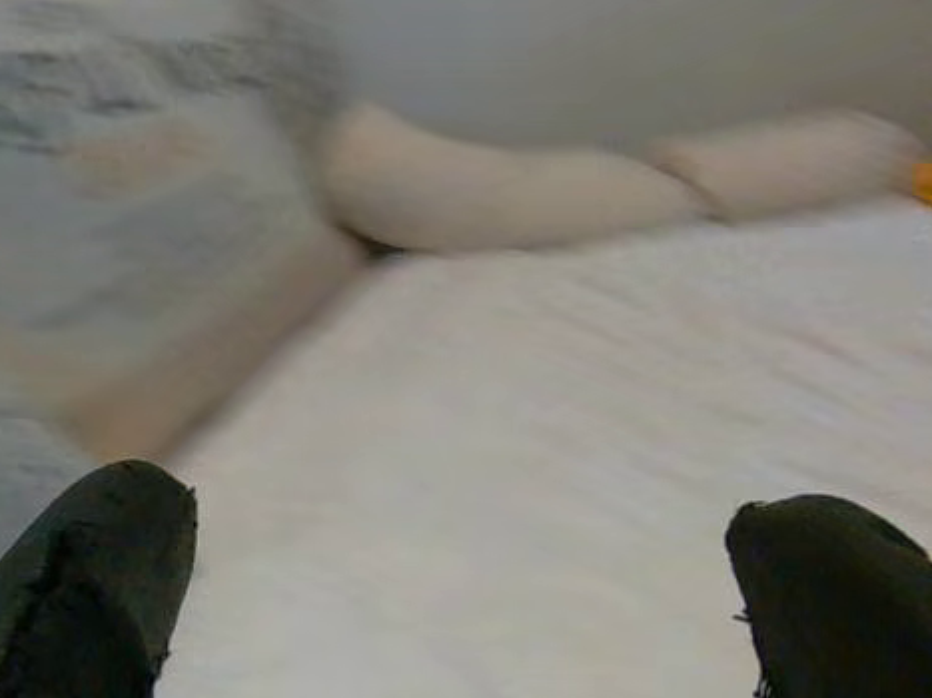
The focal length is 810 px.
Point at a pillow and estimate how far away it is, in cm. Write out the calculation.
Pixel: (815, 160)
Edge pixels: (688, 184), (915, 140)
Size in the image = √((915 - 688)² + (184 - 140)²) = 231 px
True size ≈ 28.3 cm
Distance = focal length × true size / size in the image = 810 × 28.3 / 231 = 99.2 cm
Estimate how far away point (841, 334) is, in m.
0.653
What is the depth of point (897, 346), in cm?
61.5
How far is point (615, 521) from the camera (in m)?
0.468
